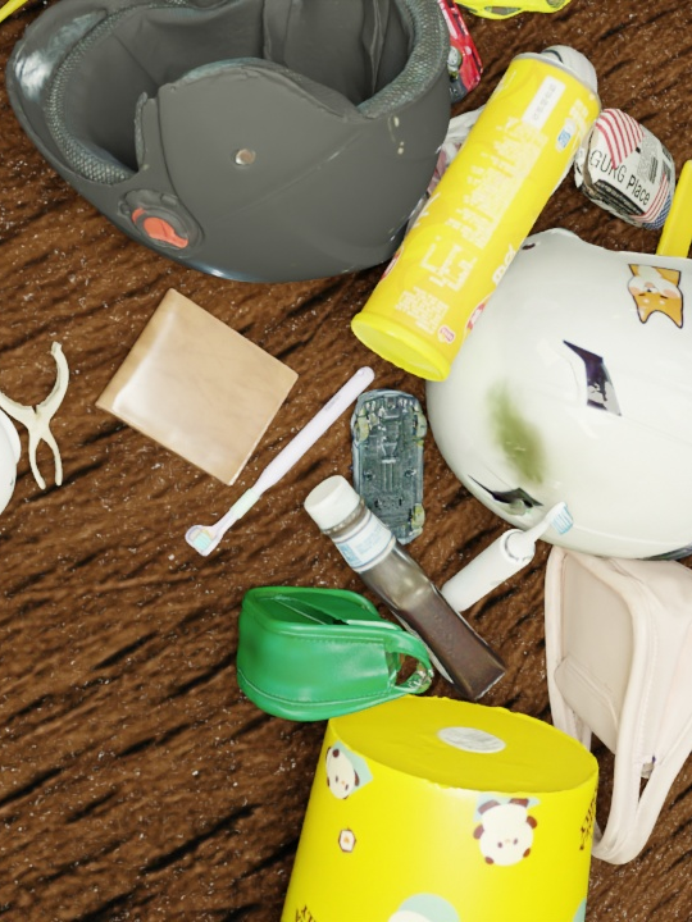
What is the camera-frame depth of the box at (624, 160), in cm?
90.0
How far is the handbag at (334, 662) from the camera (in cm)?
83.3
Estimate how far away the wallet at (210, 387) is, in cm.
85.4
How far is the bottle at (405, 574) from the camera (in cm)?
86.7
